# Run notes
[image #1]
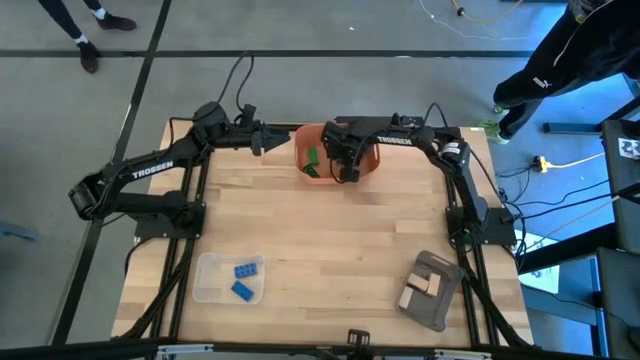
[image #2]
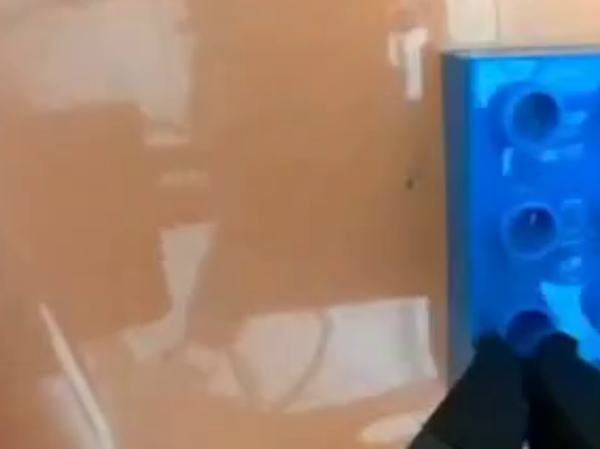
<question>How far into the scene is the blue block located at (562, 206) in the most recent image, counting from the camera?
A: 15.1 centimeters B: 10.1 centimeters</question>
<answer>B</answer>
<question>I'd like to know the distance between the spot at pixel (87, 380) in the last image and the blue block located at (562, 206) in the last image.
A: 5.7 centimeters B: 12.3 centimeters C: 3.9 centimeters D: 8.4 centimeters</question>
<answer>D</answer>
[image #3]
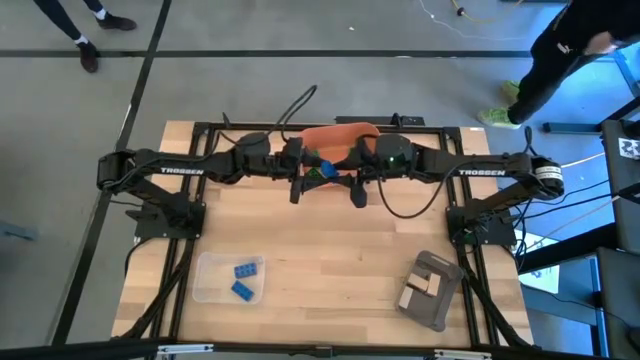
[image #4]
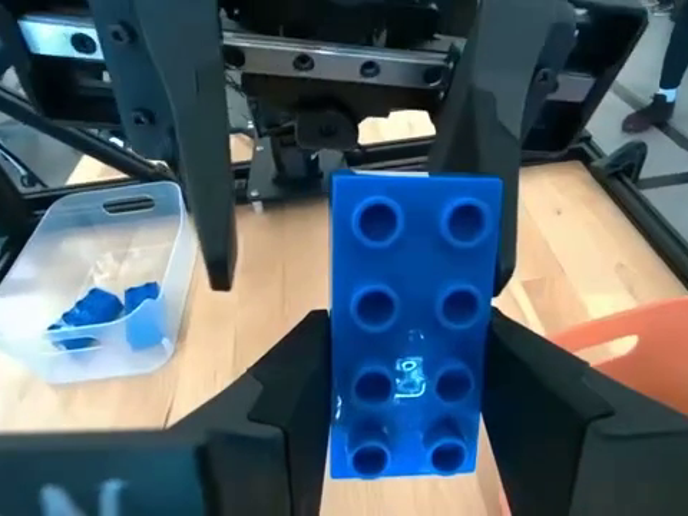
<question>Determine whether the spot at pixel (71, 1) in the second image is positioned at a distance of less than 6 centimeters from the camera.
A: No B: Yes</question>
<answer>A</answer>
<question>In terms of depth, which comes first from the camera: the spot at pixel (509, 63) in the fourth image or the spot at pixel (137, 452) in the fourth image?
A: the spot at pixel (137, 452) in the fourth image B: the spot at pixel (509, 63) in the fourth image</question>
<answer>A</answer>
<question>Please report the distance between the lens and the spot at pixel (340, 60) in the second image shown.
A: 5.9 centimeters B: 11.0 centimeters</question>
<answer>B</answer>
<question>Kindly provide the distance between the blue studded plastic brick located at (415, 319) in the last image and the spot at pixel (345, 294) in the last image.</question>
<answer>1.4 centimeters</answer>
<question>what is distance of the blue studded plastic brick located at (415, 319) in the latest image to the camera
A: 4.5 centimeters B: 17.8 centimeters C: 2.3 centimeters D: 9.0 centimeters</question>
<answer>D</answer>
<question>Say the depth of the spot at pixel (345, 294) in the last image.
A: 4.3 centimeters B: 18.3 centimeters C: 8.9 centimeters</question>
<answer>C</answer>
